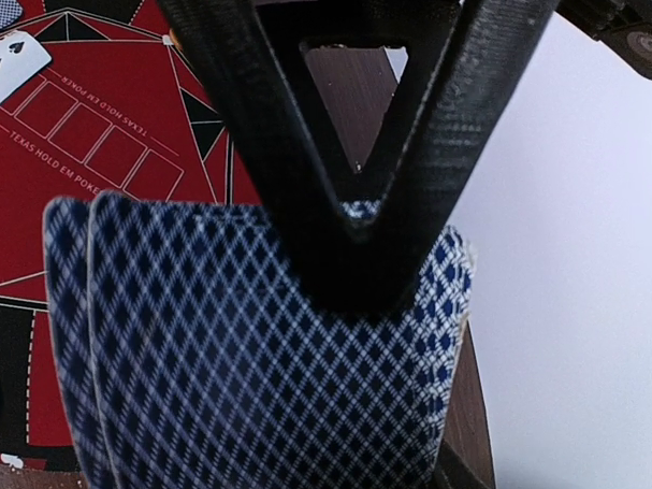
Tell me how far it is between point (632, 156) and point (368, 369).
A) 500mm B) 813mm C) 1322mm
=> A
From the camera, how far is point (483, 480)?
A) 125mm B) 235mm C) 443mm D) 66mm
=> C
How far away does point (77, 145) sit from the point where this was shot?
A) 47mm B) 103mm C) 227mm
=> C
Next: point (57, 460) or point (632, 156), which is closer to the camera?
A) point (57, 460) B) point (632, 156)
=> A
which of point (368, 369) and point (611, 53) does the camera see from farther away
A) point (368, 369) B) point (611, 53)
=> B
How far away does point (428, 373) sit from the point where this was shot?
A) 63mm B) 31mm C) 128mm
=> A
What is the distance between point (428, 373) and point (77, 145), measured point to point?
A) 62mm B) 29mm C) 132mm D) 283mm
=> D
